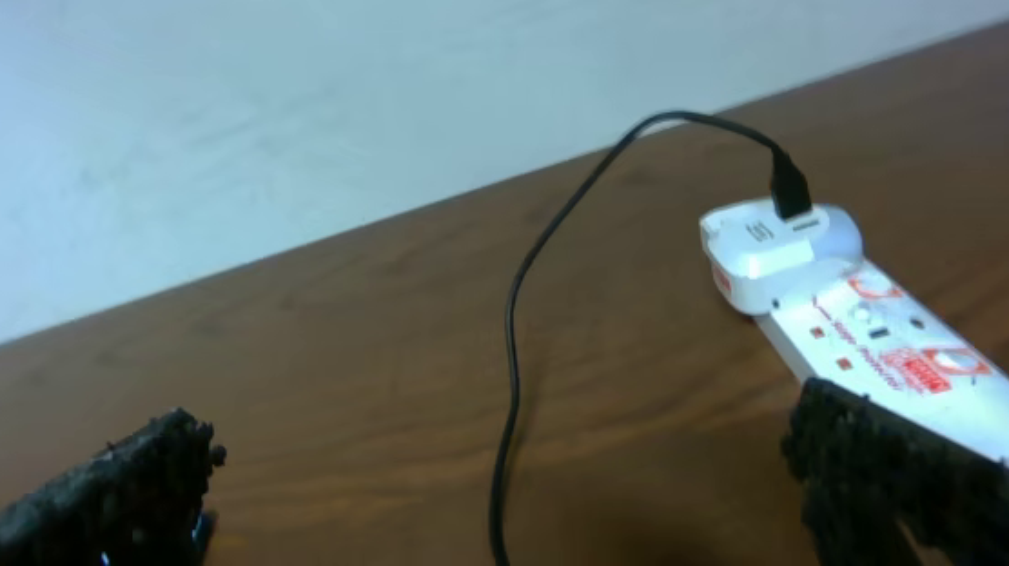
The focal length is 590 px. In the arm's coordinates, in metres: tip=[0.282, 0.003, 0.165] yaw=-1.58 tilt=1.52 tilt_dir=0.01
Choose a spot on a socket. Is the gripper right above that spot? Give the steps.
Socket: pixel (890, 345)
Going straight down, the gripper lands: below the picture
Offset right in the picture: about 0.148 m
Offset up in the picture: about 0.142 m
Picture right, in the arm's axes = (cos(yaw), sin(yaw)) = (cos(-1.58), sin(-1.58)) = (-0.009, -1.000)
Picture up, in the arm's axes = (-sin(yaw), cos(yaw)) = (1.000, -0.009)
Move = offset right * picture right + offset up * picture up = 0.148 * (-0.009, -1.000) + 0.142 * (1.000, -0.009) = (0.141, -0.149) m
Goal = tip + move = (0.282, 0.003) + (0.141, -0.149) = (0.423, -0.146) m
Length of the move = sqrt(0.141^2 + (-0.149)^2) = 0.205 m
Lined up (within 0.02 m)? 0.205 >= 0.02, so no
